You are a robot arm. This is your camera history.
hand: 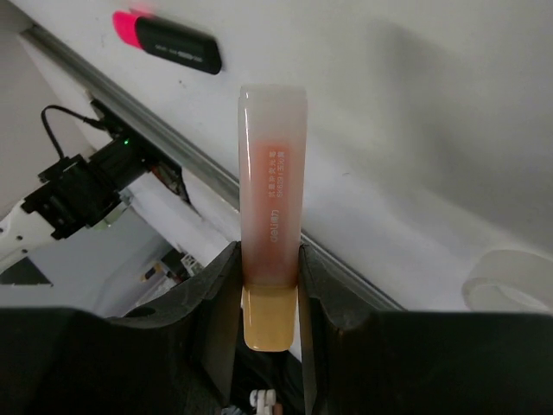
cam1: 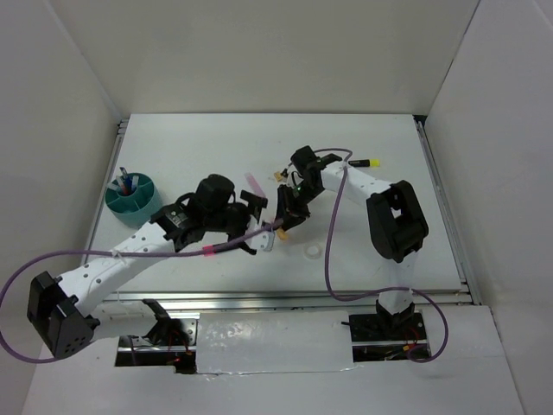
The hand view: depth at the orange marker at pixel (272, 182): 11.7 cm
